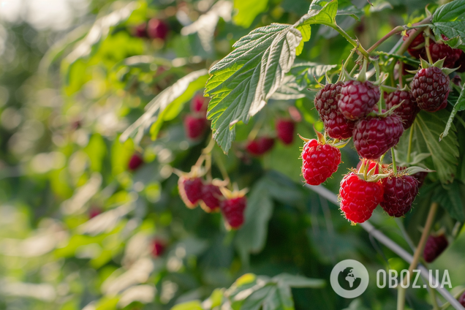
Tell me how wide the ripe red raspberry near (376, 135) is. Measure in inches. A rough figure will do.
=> About 1 inch across.
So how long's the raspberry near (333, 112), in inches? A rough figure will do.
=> Roughly 1 inch.
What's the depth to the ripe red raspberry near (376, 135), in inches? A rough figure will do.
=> Close to 9 inches.
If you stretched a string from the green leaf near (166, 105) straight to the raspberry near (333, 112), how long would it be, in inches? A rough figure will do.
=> They're about 5 inches apart.
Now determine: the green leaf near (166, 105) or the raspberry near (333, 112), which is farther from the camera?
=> The green leaf is deeper.
